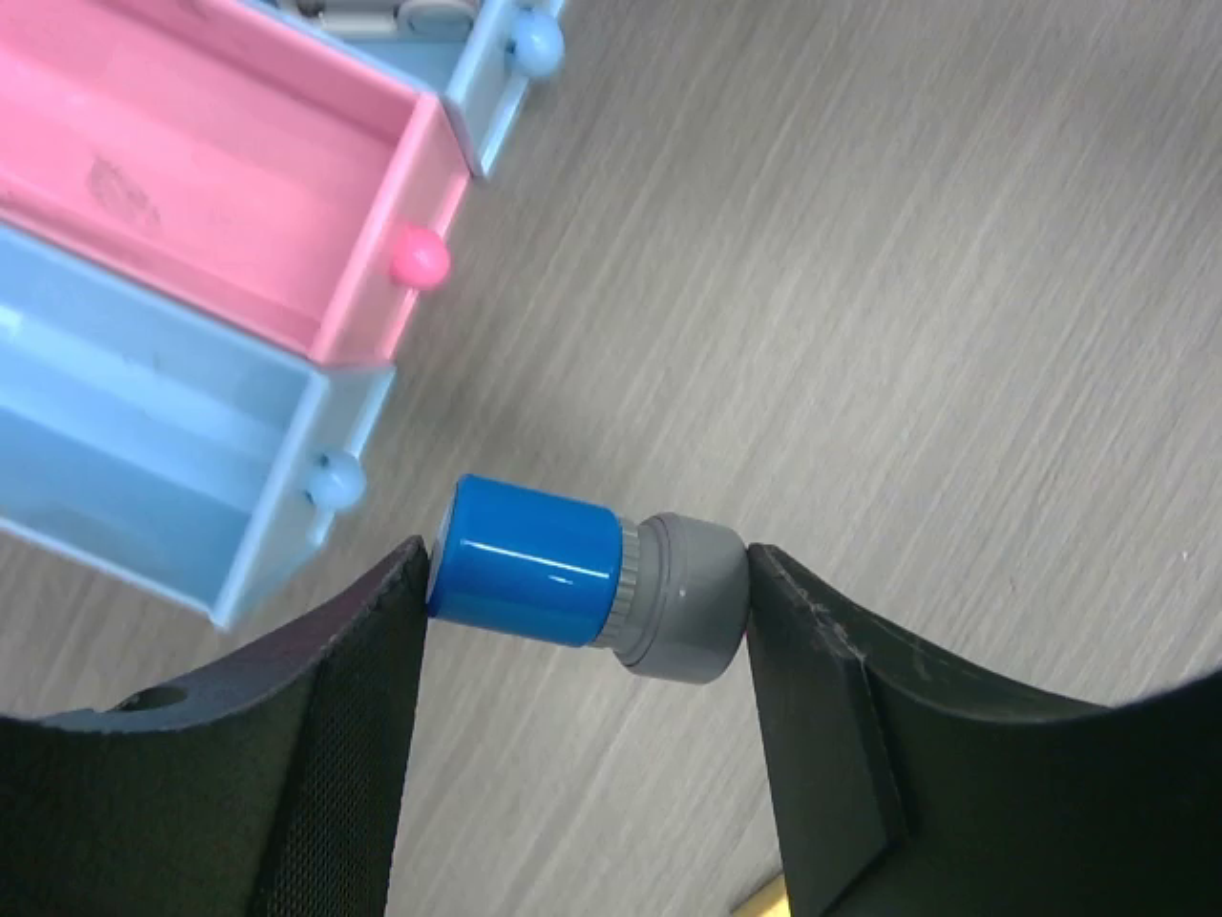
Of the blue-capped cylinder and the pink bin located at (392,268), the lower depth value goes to the blue-capped cylinder.
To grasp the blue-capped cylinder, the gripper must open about 1.3 in.
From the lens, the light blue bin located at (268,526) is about 7.7 in away.
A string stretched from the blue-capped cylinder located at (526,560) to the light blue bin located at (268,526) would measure 3.9 in.
